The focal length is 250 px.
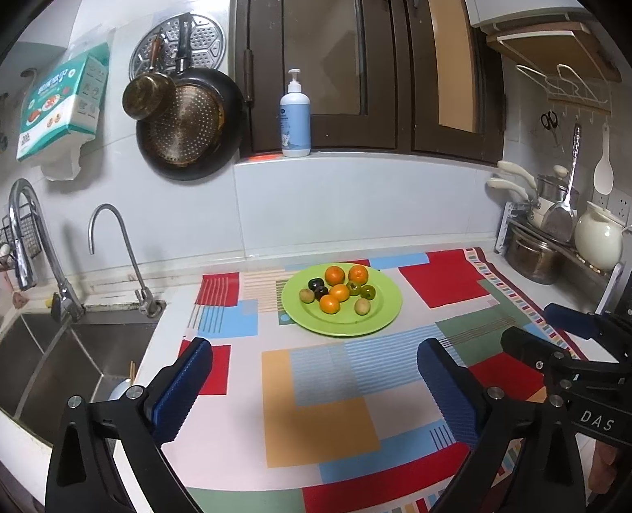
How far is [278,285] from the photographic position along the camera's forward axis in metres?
0.513

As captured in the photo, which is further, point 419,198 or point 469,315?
point 419,198

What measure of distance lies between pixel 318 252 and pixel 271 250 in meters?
0.105

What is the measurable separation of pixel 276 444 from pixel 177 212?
0.462 m

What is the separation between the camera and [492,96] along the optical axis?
492 mm

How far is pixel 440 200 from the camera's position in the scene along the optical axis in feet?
1.815

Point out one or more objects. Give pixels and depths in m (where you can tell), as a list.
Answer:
- patchwork mat (322,412): 0.261 m
- green plate (379,318): 0.394 m
- sink (73,359)
- soap bottle (294,115): 0.426 m

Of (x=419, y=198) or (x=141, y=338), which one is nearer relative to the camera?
(x=141, y=338)

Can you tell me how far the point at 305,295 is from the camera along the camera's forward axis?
1.453 feet

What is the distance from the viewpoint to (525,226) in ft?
1.628

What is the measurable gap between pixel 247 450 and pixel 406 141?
669 millimetres

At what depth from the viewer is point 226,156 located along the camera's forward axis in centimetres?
42.0

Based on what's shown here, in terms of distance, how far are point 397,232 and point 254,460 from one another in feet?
1.762

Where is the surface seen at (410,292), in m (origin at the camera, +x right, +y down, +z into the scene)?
(0.192, 0.071, 0.480)

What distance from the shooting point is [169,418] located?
61 millimetres

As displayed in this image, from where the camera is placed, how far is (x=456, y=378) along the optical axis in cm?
7.2

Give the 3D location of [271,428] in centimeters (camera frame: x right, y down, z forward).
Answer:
(-5.3, 20.0, 24.0)

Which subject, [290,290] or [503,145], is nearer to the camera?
[290,290]
